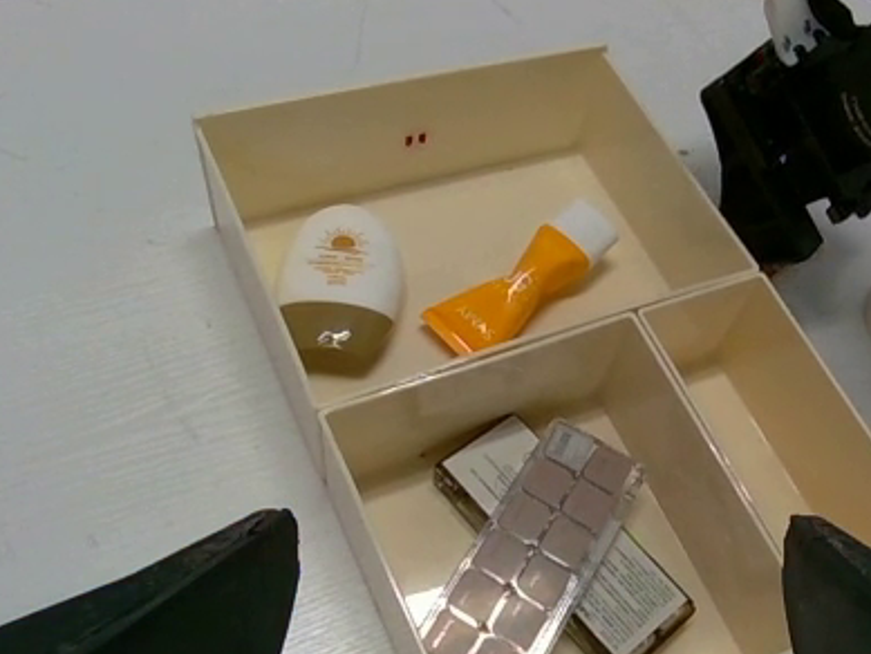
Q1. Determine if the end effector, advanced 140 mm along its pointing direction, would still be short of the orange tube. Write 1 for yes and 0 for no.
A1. 1

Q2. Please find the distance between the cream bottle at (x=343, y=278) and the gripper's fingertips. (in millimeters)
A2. 313 mm.

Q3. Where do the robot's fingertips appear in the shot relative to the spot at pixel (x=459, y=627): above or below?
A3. Above.

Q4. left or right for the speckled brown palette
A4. Left.

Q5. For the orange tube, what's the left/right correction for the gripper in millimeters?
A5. Left by 42 mm.

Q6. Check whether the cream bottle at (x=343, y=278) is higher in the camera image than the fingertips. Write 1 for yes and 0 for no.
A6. 1.

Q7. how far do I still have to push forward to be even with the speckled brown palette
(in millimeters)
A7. 92 mm.

